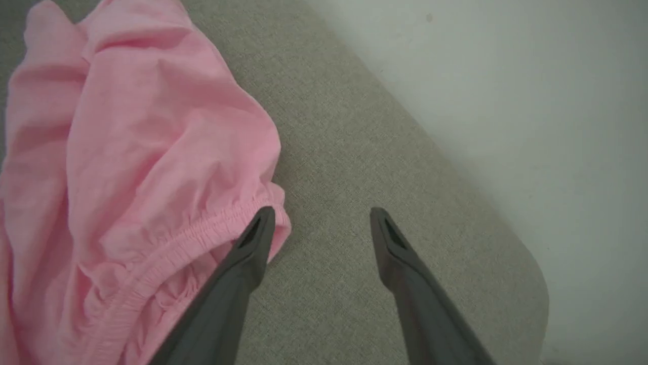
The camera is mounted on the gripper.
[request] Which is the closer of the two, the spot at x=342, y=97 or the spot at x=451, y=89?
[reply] The spot at x=342, y=97.
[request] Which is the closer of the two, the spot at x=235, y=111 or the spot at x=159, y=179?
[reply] The spot at x=159, y=179.
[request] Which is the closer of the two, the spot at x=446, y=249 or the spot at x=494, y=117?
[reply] The spot at x=446, y=249.
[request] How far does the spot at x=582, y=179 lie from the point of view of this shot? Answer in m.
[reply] 0.354 m.
